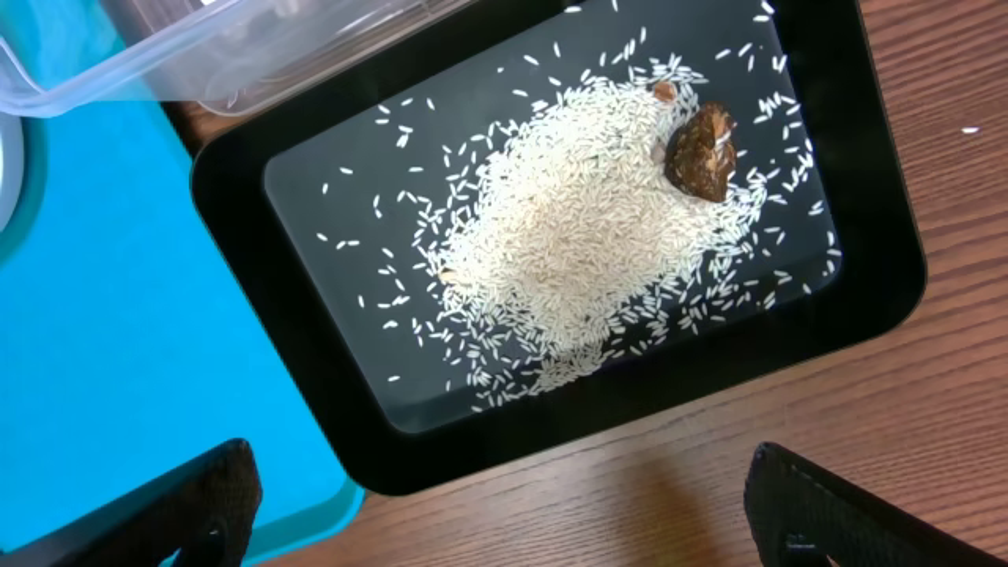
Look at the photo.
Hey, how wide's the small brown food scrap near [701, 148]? Something like 0.029 m.
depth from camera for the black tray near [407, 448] I'd say 0.279 m.
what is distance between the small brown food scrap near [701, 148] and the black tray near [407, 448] roughly 0.209 m
